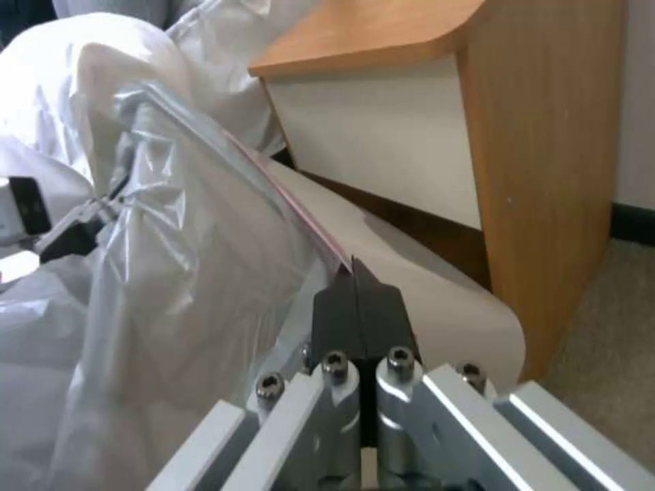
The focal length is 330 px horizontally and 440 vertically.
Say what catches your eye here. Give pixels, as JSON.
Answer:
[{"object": "can", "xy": [443, 301]}]

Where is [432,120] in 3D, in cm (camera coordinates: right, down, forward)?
(10.1, -9.3, 31.9)

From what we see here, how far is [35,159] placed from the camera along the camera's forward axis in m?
0.443

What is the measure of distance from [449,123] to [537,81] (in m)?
0.111

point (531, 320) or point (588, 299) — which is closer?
point (531, 320)

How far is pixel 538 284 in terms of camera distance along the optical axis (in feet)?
1.438

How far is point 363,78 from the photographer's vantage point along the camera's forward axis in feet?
1.166

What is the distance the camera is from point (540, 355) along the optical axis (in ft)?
1.613

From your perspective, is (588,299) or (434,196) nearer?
(434,196)

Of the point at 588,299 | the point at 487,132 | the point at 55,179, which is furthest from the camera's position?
the point at 588,299

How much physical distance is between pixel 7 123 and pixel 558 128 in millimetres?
689

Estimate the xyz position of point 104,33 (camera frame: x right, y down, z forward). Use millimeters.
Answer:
(-273, -197, 400)

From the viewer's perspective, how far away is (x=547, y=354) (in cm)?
50.8

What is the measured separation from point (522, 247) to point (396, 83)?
21.3cm

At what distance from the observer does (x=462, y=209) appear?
356 millimetres

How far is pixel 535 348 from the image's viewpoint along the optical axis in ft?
1.561

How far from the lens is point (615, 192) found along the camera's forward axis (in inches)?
22.15

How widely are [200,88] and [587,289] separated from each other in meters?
0.705
